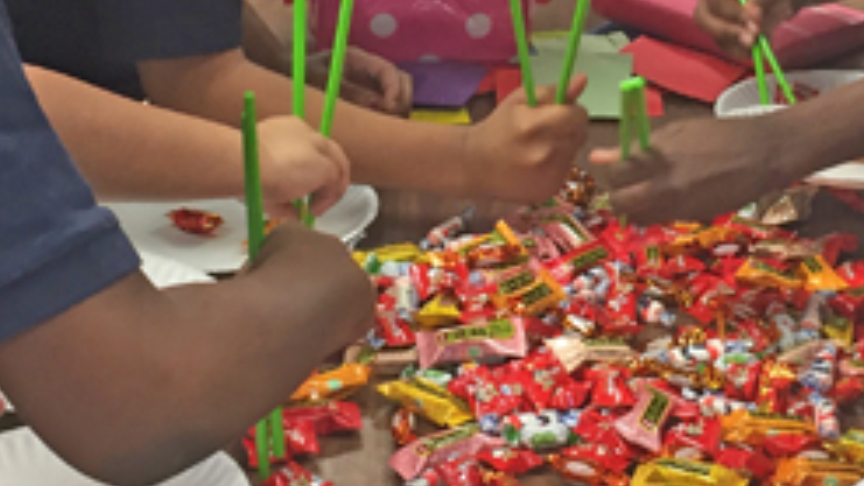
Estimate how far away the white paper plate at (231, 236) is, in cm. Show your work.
Endpoints: (119, 225), (379, 206)
Real size ≈ 23.3 cm
Size in pixels = √((379 - 119)² + (225 - 206)²) = 261 px
Focal length ≈ 1680 px
Depth = focal length × real size / size in pixels = 1680 × 23.3 / 261 = 150.0 cm
